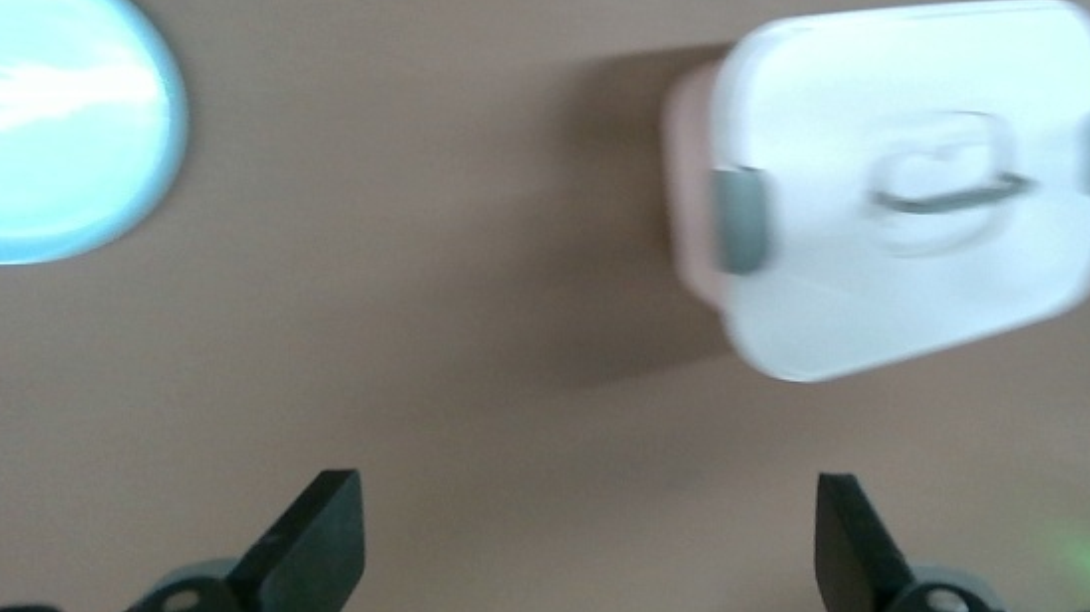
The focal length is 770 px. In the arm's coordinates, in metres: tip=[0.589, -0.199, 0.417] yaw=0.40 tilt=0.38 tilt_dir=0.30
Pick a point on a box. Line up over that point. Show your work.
Box: at (900, 187)
Going straight down, the gripper lands at: (405, 247)
Gap right in the picture ≈ 0.307 m
Gap up in the picture ≈ 0.040 m
Picture right, in the arm's axes = (cos(yaw), sin(yaw)) = (cos(0.40), sin(0.40)) = (0.921, 0.389)
Picture up, in the arm's axes = (-sin(yaw), cos(yaw)) = (-0.389, 0.921)
Move = gap right × picture right + gap up × picture up = 0.307 × (0.921, 0.389) + 0.040 × (-0.389, 0.921) = (0.267, 0.156) m
Target = tip + move = (0.589, -0.199) + (0.267, 0.156) = (0.856, -0.043) m
Distance to move = √(0.267² + 0.156²) = 0.309 m
Lined up already (within 0.02 m)? 0.309 ≥ 0.02, so no
